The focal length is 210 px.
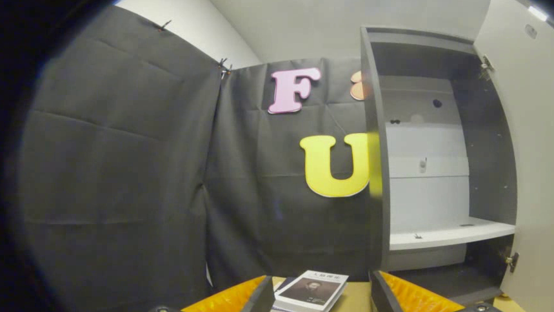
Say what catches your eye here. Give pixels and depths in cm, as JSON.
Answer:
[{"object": "grey cabinet", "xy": [378, 158], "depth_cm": 39.7}]

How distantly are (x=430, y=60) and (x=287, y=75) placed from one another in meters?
0.87

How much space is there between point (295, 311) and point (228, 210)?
0.69 meters

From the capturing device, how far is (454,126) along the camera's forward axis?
564 millimetres

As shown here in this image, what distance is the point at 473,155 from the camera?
1.575 ft

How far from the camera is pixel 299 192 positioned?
3.107ft

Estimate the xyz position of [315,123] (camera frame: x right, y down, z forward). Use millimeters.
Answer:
(197, -198, 1055)

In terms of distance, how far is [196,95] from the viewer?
1.16 meters

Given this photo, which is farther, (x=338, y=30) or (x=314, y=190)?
(x=338, y=30)

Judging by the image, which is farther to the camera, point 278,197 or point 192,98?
point 192,98

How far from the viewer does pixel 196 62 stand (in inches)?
45.86

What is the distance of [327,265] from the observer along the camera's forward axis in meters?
0.80

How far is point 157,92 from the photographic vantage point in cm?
89.1

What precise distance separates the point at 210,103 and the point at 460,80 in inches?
52.90

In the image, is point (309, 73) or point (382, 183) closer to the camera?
point (382, 183)

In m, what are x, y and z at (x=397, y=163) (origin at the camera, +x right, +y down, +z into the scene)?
(0.407, 0.019, 0.614)

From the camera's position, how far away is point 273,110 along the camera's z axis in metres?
1.17

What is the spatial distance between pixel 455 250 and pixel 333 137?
0.79m
